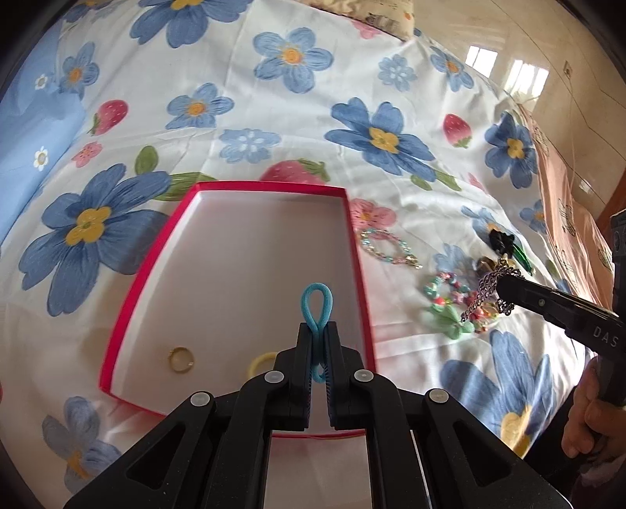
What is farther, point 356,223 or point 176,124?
point 176,124

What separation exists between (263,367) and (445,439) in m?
0.152

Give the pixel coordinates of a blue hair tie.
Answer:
[317, 303]

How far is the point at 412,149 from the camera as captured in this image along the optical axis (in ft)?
1.674

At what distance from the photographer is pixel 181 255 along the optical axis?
239 mm

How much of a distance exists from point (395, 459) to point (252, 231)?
26.8 centimetres

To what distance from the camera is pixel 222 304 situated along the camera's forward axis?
209 millimetres

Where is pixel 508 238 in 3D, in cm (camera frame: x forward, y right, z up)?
(34.8, 36.1, 5.6)

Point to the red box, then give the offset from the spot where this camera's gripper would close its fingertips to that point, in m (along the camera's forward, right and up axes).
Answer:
(293, 254), offset (0.131, -0.025, 0.049)

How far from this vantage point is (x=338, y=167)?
38.9 cm

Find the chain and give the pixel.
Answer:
(491, 282)

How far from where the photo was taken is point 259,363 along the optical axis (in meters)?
0.175

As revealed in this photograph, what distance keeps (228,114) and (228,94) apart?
56 millimetres

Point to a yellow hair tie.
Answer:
(260,361)

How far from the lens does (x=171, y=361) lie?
0.536ft

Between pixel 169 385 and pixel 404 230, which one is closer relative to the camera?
pixel 169 385

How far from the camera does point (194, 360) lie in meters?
0.170

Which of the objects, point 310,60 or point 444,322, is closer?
point 444,322

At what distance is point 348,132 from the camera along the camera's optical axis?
483 millimetres

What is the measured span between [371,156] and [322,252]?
307 mm

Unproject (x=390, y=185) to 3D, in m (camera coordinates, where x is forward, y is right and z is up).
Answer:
(0.385, 0.126, 0.143)

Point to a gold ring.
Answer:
(181,359)
